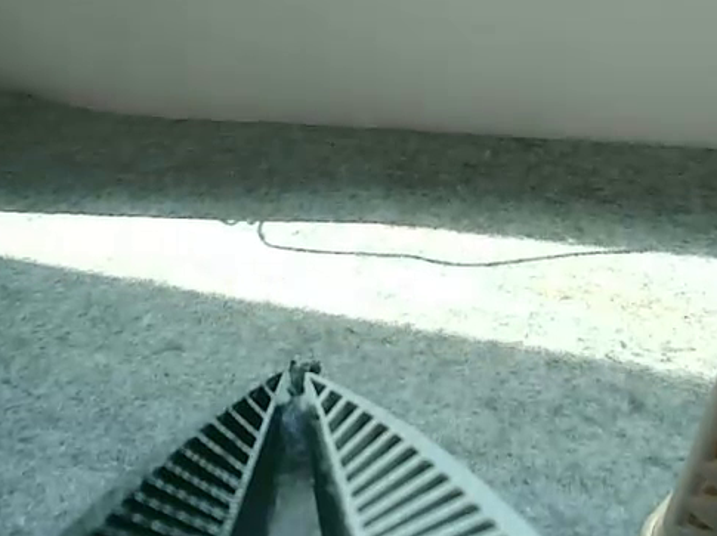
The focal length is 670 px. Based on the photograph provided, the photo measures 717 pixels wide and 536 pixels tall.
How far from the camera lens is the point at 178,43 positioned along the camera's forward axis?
47.3 cm

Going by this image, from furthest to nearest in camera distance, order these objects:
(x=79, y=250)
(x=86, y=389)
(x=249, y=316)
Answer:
(x=79, y=250)
(x=249, y=316)
(x=86, y=389)

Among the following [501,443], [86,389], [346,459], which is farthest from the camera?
[86,389]

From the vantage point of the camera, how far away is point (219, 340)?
306 millimetres

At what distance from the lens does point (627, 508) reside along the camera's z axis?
0.233 meters

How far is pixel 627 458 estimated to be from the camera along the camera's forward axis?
24.9 centimetres

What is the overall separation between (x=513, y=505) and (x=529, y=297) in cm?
11.4

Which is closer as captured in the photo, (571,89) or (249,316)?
(249,316)

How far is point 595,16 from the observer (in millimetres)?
401

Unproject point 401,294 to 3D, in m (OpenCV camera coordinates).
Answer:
(0.021, 0.013, 0.327)

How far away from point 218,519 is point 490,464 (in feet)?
0.573

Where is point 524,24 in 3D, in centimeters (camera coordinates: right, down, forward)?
(10.0, -14.8, 41.3)

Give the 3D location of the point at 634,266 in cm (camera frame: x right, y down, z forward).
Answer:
(13.6, -0.1, 33.7)

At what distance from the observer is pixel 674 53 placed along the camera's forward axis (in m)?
0.404

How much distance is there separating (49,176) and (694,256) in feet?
1.267

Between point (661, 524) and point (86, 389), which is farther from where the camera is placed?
point (86, 389)

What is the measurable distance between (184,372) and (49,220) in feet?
0.543

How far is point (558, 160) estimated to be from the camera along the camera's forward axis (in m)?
0.424

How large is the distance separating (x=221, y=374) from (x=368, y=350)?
0.066m

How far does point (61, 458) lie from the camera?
0.257m

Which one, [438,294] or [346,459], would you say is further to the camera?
[438,294]

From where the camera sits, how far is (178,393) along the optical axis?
282mm

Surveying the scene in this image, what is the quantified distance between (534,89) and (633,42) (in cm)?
6.2
